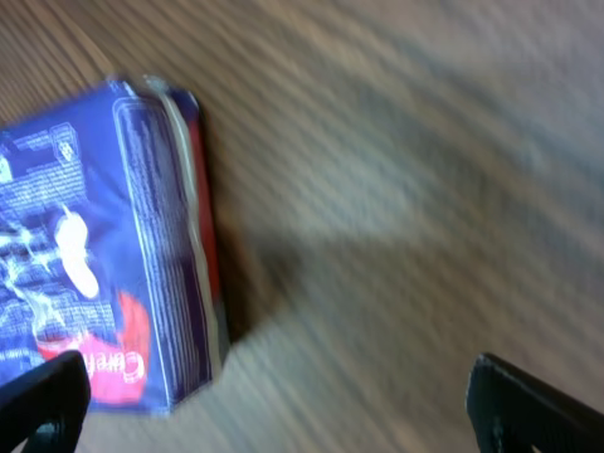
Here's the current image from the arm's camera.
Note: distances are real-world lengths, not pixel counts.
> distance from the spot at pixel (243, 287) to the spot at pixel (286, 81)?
93 millimetres
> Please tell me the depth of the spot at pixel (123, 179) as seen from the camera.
134 millimetres
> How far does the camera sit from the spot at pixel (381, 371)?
176 millimetres
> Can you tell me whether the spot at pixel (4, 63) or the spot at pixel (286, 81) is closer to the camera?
the spot at pixel (286, 81)
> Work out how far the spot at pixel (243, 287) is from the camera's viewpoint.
189 millimetres
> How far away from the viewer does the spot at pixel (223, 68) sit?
175 millimetres
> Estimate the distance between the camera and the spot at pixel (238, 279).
190 millimetres
